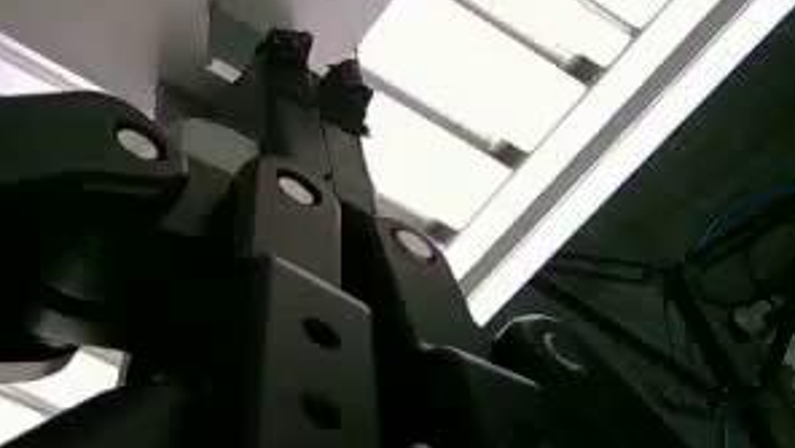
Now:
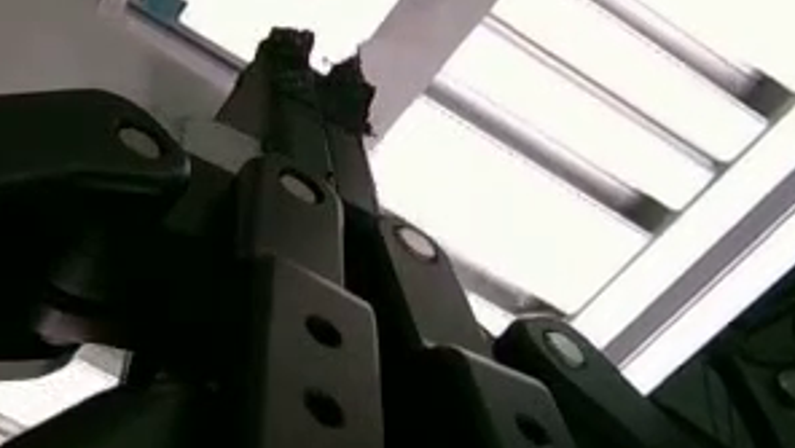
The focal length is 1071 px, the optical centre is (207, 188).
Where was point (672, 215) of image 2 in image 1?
[601, 72]
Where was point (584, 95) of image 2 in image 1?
out of view
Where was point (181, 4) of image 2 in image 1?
out of view
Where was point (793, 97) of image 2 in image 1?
out of view
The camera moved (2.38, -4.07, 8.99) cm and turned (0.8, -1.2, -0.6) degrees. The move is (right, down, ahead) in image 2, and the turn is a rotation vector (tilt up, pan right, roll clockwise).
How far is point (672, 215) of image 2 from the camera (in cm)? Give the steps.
In image 1: (601, 72)
Lens distortion: small
Corrected for the turn = (601, 72) rotated by (-0.8, 1.2, 0.6) degrees = (627, 91)
Shift in y = 91 - 215 = -124 px
Pixels from centre = 91 - 188 = -97 px
Depth = (focal length × move down - pixels from centre × move ahead) / shift = (1071 × (-4.07) - (-97) × 8.99) / (-124) = (-4358.97 - (-872.03)) / (-124) = -3486.94 / (-124) = 28.1 cm
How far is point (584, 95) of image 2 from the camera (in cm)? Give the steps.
In image 1: out of view, so can't triangulate
Depth ≈ 25.6 cm
